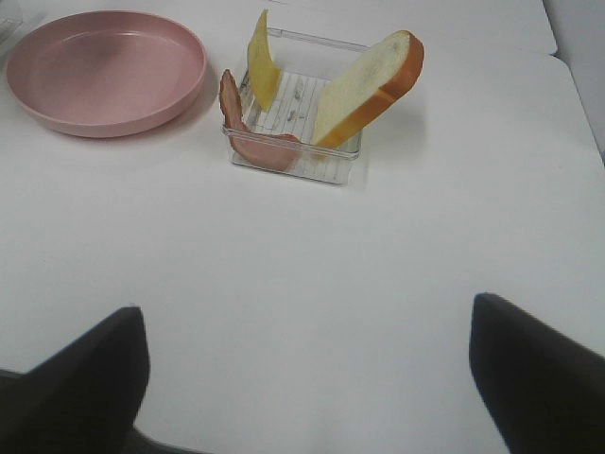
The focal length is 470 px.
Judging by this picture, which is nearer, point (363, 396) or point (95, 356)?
point (95, 356)

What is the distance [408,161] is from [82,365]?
1.479 ft

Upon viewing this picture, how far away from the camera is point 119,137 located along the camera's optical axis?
485mm

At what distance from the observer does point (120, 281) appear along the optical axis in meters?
0.38

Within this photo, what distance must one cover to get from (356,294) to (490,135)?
0.27 metres

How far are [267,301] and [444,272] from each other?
0.16 m

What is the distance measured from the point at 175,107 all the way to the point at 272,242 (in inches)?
7.14

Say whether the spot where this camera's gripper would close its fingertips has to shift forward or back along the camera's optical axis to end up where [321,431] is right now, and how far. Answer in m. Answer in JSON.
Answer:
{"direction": "forward", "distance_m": 0.204}

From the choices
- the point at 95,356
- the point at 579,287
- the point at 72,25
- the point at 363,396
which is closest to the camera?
the point at 95,356

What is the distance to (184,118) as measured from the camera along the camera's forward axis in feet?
1.68

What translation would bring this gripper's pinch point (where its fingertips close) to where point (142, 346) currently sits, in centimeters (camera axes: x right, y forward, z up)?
(-4.0, -0.2, -0.3)

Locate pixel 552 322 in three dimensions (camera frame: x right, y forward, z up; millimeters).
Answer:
(208, 398, -94)

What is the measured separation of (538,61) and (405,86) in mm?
345

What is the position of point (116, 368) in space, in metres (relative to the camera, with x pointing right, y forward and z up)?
(-0.040, 0.103, -0.034)

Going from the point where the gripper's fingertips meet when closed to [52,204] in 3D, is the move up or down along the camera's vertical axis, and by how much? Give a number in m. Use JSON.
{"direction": "up", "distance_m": 0.036}

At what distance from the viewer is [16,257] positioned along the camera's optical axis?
38.8 cm

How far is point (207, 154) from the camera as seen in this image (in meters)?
0.48

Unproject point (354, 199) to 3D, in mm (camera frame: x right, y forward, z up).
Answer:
(51, 463, 10)

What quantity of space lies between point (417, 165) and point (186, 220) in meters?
0.24

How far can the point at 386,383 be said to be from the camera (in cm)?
35.0

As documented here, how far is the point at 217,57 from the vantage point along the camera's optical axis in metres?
0.59

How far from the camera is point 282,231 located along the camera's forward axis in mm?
429

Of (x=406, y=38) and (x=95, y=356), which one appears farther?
(x=406, y=38)

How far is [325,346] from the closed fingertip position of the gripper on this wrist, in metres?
0.26

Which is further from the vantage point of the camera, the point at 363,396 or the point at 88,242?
the point at 88,242

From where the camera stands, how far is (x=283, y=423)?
1.069 ft

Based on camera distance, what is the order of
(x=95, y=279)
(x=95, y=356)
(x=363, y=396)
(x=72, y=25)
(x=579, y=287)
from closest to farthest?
(x=95, y=356), (x=363, y=396), (x=95, y=279), (x=579, y=287), (x=72, y=25)
